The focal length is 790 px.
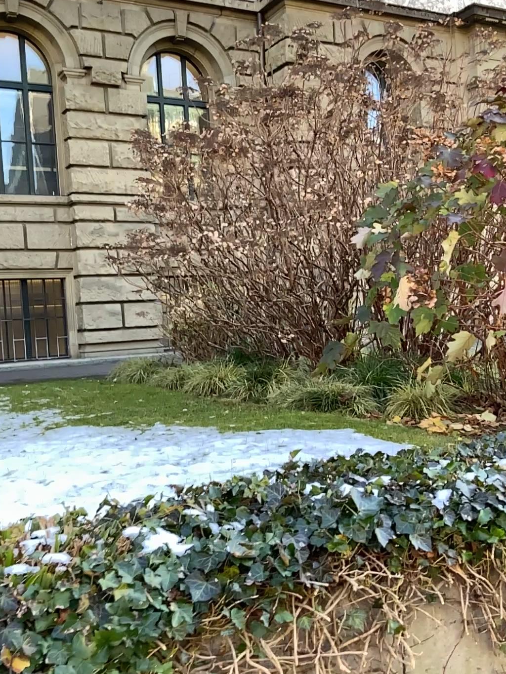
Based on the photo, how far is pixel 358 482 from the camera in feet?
7.05

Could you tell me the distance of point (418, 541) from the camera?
1937 mm

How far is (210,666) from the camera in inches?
65.5

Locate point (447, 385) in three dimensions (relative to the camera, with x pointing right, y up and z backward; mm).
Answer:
(1114, -278, -4440)

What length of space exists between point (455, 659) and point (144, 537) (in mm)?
893

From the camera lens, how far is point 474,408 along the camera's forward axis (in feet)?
15.0

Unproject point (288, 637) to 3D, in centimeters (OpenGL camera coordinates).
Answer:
(8, -67, -176)

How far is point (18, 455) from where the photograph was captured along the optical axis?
12.5ft

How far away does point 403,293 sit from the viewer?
3.77 meters

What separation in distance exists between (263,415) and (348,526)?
2883 millimetres

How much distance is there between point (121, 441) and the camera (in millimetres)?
4070

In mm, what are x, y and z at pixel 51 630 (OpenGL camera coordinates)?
(-373, -545, -1479)

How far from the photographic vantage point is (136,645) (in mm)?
1504

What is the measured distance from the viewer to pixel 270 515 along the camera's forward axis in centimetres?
197
